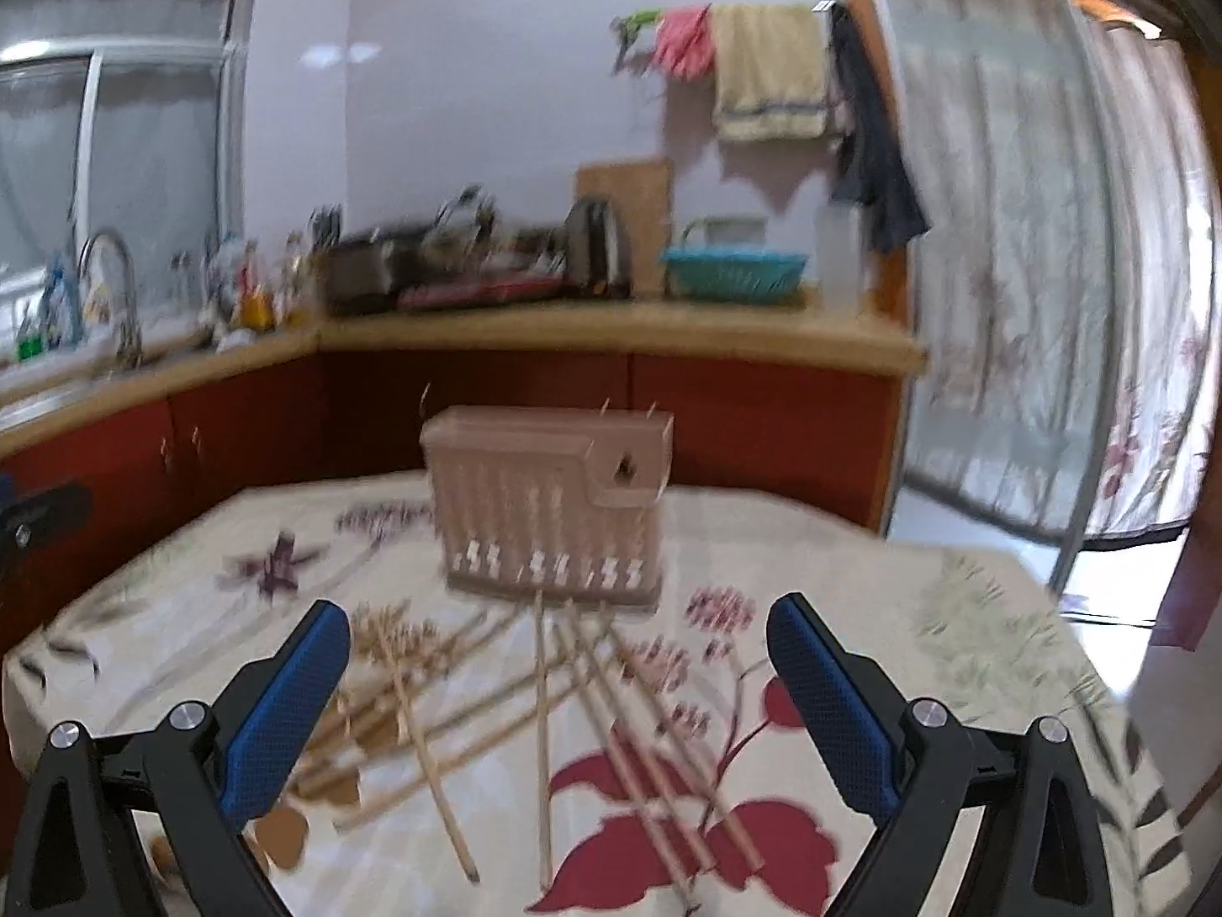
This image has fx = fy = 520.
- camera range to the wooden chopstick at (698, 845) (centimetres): 19.7
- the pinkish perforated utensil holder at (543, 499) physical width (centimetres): 17.4
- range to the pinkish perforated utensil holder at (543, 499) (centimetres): 36.8
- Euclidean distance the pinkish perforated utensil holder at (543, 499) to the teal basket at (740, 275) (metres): 0.694
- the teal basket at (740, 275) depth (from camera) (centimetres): 85.1
